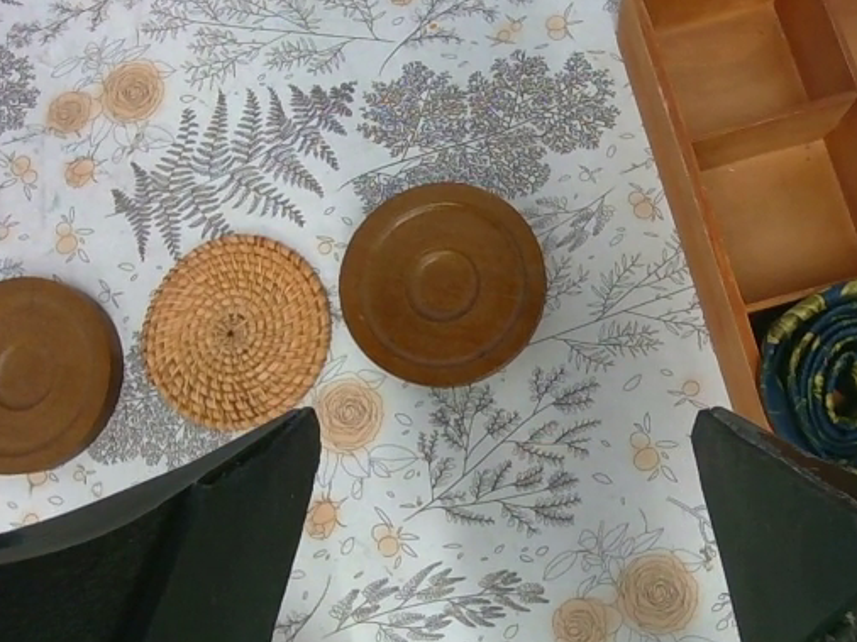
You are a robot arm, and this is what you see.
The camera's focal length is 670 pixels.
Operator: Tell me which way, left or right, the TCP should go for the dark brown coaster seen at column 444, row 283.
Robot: left
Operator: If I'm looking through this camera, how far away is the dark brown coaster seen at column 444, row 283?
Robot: 34.9 centimeters
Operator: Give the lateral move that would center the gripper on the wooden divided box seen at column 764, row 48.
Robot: right 13.8 centimeters
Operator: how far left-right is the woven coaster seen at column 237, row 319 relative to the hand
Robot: left 14.7 centimeters
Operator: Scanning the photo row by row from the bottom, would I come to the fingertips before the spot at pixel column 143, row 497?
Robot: no
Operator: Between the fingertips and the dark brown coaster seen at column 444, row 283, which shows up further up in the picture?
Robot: the dark brown coaster seen at column 444, row 283
